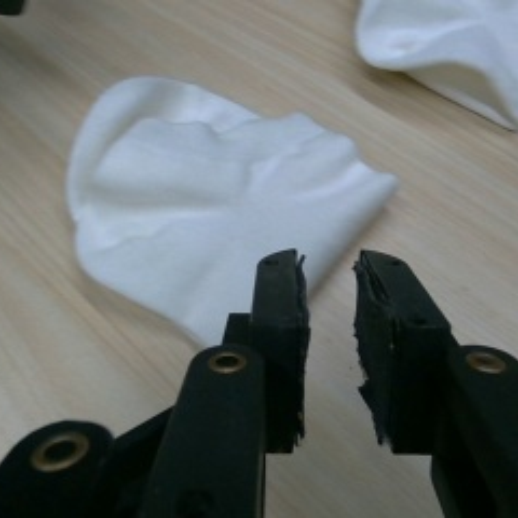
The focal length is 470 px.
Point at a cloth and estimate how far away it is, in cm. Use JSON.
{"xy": [208, 186], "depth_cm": 15.6}
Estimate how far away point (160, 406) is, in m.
0.132
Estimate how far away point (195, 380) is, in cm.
6.6
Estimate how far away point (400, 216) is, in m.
0.164
